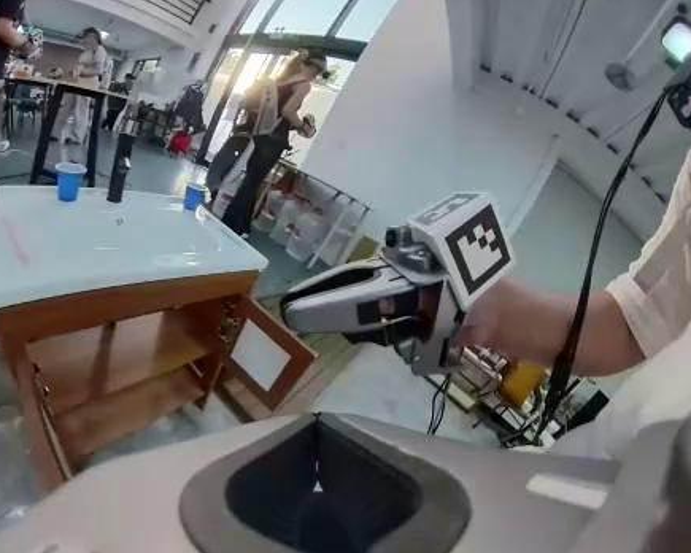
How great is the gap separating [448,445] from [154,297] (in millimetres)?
494

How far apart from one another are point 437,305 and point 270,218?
8.031 feet

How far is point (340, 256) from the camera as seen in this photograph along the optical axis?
250.4cm

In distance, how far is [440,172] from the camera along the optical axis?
2.22 meters

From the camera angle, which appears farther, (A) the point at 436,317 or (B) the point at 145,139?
(B) the point at 145,139

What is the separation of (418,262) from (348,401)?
1467 mm

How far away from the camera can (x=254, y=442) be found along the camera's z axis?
6.8 cm

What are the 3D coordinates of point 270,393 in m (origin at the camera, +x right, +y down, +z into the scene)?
(-0.219, 0.349, 0.641)

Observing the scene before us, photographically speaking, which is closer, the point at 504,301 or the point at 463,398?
the point at 504,301

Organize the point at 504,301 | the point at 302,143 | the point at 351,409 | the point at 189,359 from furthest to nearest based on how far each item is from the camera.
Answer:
the point at 302,143 > the point at 351,409 > the point at 189,359 > the point at 504,301

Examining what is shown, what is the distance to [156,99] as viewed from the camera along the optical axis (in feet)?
10.30

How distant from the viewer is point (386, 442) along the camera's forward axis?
0.238ft

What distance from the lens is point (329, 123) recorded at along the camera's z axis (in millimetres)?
2536

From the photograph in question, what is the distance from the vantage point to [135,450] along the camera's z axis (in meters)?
0.54

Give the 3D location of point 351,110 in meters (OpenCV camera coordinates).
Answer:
(0.104, -1.857, 2.436)

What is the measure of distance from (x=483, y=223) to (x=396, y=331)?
0.352 ft

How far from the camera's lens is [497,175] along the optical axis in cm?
204.2

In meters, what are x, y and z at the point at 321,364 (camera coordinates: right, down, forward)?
(-0.143, 0.550, 1.425)

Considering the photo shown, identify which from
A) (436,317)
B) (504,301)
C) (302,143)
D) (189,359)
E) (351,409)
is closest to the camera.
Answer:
(436,317)

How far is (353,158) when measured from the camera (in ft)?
8.18

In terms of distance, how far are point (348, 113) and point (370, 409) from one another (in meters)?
2.88

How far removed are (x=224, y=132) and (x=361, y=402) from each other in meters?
4.34

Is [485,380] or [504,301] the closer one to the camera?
[504,301]
